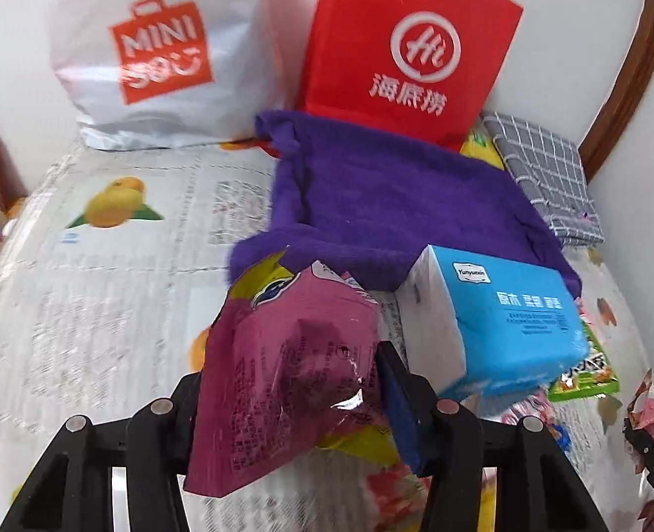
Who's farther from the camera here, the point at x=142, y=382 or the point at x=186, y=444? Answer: point at x=142, y=382
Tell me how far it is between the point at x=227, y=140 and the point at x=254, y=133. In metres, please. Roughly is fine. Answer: 0.03
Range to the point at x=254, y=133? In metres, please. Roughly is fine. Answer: 0.31
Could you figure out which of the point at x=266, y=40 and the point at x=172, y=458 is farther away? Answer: point at x=266, y=40
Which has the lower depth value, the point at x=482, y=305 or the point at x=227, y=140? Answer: point at x=482, y=305
